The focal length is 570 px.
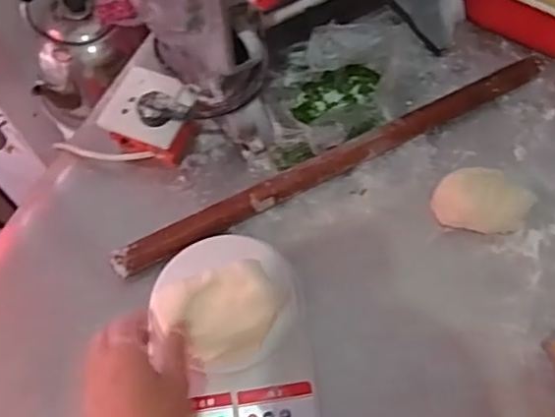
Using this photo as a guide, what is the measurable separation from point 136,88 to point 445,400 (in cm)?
46.7

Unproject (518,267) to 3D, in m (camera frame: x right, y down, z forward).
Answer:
(0.259, 0.063, 0.599)

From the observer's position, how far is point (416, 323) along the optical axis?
1.884 feet

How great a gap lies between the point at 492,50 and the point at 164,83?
427mm

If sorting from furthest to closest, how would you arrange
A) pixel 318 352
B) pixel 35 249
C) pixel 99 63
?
1. pixel 99 63
2. pixel 35 249
3. pixel 318 352

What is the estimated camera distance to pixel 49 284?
60.6cm

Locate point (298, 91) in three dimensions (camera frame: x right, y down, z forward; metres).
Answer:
(0.025, -0.140, 0.684)

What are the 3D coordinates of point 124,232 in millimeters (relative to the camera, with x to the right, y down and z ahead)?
(-169, 27, 639)

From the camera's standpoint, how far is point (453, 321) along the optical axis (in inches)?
22.42

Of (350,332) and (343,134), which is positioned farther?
(343,134)

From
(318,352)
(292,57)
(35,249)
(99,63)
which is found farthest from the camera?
(99,63)

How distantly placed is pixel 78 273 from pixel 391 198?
352 mm

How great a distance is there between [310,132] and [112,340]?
0.297 meters

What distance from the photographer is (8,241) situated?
639mm

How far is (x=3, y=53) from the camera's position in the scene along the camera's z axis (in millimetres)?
1122

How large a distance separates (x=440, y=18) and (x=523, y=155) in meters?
0.195

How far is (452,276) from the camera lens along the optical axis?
1.935 feet

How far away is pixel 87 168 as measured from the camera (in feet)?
2.236

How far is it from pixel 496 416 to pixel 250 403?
23.4 centimetres

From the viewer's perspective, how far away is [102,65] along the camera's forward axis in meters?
1.087

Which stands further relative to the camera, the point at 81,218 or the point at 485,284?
the point at 81,218

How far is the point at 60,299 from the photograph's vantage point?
0.598m
